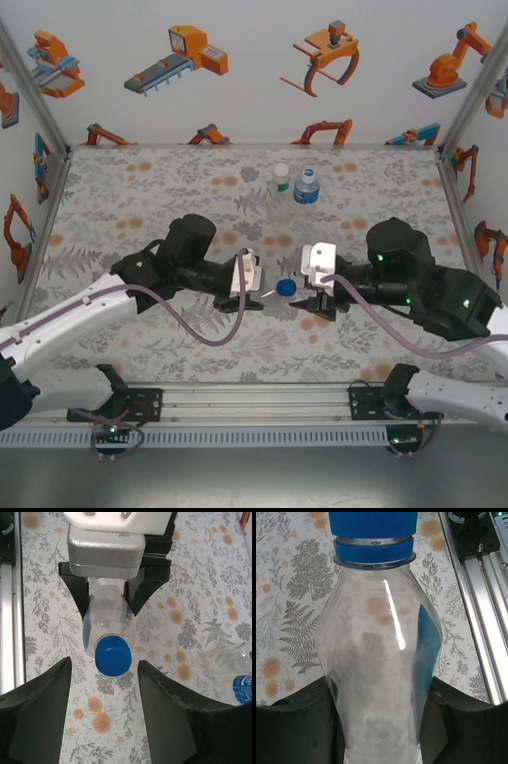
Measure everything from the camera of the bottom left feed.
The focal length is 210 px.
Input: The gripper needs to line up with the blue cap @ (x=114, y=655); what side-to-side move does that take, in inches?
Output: right 0.3
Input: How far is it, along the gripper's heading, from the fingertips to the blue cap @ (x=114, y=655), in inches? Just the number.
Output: 0.5
